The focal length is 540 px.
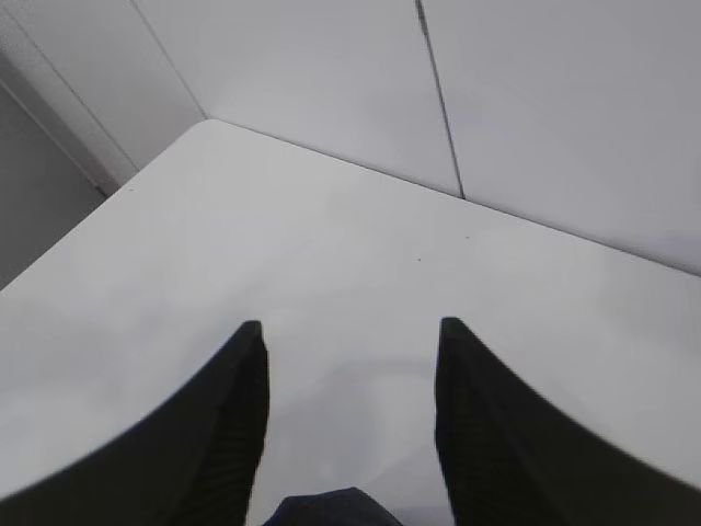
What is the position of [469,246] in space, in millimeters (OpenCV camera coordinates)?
(98, 2, 451)

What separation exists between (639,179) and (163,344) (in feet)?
1.334

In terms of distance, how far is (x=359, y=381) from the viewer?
15.87 inches

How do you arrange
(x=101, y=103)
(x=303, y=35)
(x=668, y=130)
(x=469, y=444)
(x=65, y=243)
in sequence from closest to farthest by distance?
1. (x=469, y=444)
2. (x=668, y=130)
3. (x=303, y=35)
4. (x=65, y=243)
5. (x=101, y=103)

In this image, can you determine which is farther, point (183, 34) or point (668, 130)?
point (183, 34)

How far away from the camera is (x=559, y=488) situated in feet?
0.203

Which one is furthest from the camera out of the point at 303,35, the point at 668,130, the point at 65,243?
the point at 65,243

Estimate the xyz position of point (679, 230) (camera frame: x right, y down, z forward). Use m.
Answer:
(0.224, -0.009, 0.371)

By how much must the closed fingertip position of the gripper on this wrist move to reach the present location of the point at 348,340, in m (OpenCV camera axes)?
(-0.002, 0.052, 0.309)

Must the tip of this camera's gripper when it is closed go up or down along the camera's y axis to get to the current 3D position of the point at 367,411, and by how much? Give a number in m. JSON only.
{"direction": "down", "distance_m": 0.095}

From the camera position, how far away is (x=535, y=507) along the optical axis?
0.060 meters

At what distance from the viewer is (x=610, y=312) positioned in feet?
1.236

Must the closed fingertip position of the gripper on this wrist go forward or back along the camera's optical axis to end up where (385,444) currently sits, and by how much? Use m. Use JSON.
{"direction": "forward", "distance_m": 0.247}

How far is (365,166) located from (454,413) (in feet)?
1.583

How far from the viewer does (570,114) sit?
0.357 meters

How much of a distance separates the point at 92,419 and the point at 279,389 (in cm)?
17.1

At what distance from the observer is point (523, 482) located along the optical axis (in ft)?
0.211

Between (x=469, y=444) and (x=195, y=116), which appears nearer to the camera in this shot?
(x=469, y=444)

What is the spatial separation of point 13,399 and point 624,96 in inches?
22.05

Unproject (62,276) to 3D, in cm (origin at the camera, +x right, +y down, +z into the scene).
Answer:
(-32.2, 3.7, 60.2)

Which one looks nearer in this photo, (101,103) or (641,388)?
(641,388)

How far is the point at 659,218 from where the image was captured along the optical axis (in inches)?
14.74

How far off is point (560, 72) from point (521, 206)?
0.462 ft

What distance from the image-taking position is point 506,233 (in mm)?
447

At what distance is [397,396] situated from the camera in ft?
1.269

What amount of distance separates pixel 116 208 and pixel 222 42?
245 millimetres

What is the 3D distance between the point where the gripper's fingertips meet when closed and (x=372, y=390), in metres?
0.287
